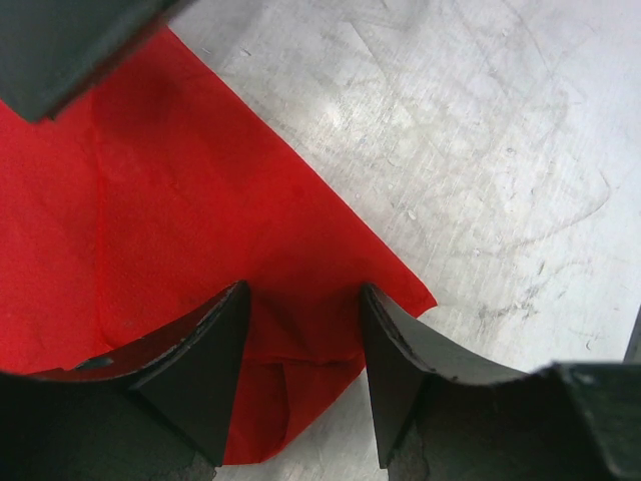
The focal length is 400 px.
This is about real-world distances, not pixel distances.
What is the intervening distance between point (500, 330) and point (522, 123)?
102 mm

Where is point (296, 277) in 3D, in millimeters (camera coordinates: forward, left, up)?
(154, 8, -12)

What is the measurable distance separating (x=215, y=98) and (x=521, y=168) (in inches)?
5.70

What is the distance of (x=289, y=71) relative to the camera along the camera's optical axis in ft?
0.569

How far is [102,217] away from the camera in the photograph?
0.145 metres

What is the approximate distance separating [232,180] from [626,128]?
0.677 ft

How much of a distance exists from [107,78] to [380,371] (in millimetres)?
147

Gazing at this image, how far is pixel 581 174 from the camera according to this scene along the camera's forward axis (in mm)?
196

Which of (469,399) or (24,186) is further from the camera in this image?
(24,186)

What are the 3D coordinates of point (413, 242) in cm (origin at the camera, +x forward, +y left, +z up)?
(17.2, -4.1, 0.1)

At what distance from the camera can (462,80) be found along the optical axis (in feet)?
0.625

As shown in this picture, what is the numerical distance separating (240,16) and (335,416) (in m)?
0.174

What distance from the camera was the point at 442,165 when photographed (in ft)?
0.594

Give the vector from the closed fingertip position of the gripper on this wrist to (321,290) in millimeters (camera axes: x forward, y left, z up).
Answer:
(5, -6, -1)

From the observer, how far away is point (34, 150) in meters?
0.144

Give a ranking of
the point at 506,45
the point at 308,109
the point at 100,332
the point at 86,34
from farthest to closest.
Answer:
the point at 506,45 → the point at 308,109 → the point at 100,332 → the point at 86,34

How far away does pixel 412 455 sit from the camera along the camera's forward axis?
7.0 centimetres

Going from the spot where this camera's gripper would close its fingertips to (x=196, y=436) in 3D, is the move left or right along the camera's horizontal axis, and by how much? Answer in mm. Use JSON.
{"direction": "left", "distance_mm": 22}

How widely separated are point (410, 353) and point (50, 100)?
108 millimetres

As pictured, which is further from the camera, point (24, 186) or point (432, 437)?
point (24, 186)

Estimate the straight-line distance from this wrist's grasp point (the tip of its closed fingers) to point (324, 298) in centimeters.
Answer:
1.0

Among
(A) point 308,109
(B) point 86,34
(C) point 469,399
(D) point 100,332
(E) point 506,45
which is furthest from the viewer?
(E) point 506,45

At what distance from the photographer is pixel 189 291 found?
5.81 inches

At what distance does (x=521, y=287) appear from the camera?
179mm

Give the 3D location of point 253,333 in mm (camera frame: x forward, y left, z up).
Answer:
(151, 25, -34)

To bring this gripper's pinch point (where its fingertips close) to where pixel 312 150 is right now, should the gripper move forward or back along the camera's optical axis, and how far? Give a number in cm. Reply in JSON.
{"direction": "forward", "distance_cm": 2.0}

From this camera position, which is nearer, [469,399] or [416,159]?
[469,399]
